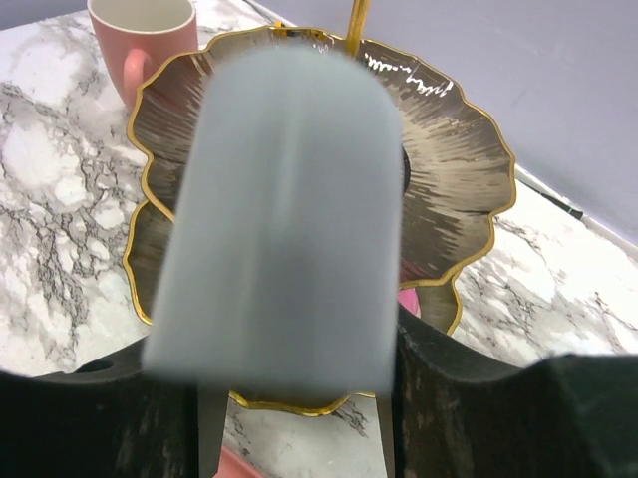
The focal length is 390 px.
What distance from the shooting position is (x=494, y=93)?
433 mm

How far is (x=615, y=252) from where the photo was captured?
399mm

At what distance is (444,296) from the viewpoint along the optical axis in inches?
11.39

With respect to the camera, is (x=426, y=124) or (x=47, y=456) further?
(x=426, y=124)

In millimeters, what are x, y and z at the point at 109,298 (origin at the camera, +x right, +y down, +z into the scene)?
(-154, 41, 280)

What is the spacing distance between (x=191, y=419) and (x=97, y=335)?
21.6cm

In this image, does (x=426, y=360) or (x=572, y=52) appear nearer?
(x=426, y=360)

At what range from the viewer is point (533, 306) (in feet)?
1.123

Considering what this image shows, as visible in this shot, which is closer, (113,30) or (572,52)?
(113,30)

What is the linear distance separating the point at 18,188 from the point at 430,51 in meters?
0.439

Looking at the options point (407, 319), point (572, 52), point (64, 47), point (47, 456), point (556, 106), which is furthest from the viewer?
point (64, 47)

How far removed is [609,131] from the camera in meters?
0.382

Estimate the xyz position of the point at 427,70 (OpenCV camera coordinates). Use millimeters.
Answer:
(68, -112, 253)

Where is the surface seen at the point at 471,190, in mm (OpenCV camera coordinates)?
(80, -28, 210)

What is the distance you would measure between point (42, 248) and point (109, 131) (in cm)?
13.5

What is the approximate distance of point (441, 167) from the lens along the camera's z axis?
8.89 inches

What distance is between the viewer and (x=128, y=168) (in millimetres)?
349

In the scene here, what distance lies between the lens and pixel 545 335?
1.074ft

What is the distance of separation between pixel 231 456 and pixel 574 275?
1.120ft

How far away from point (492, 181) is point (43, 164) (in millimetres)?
359

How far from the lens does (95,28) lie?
306mm

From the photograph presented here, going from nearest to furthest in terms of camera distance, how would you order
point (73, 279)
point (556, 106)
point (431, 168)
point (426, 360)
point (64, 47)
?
point (426, 360), point (431, 168), point (73, 279), point (556, 106), point (64, 47)

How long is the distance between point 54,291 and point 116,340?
61 mm
